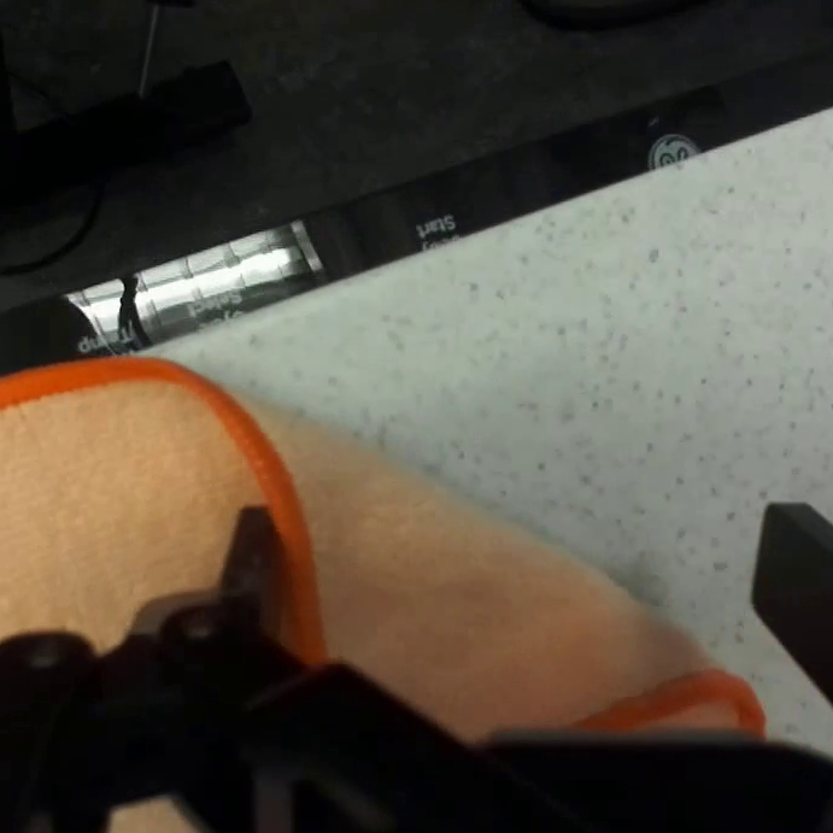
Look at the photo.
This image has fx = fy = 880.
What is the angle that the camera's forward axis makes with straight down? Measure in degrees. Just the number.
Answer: 22
